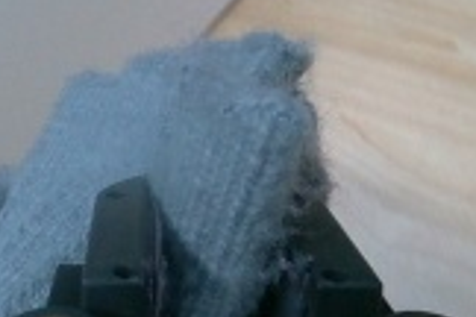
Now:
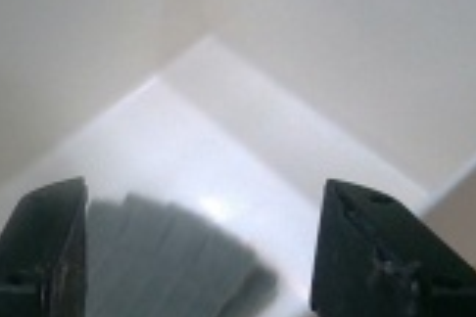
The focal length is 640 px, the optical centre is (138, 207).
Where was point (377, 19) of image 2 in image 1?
out of view
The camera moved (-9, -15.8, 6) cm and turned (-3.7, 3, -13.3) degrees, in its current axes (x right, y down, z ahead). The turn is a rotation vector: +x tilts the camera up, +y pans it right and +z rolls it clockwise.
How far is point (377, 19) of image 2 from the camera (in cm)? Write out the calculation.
Match in image 1: out of view, so can't triangulate
Estimated depth: about 27.7 cm
